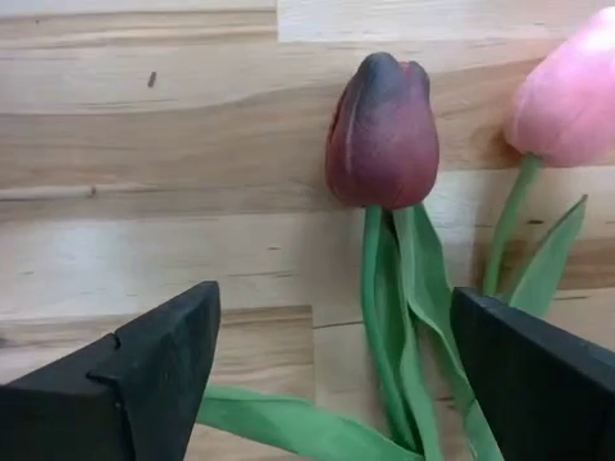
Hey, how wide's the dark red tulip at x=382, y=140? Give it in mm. Just about 30 mm.
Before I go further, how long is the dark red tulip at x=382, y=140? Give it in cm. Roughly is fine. I'd say 4 cm.
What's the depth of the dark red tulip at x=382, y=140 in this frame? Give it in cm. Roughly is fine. 11 cm, roughly.
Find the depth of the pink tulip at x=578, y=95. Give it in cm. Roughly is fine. I'd estimate 12 cm.
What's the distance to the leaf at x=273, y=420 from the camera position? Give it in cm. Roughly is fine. 15 cm, roughly.
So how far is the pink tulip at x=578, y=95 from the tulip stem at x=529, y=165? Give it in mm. It comes to 27 mm.
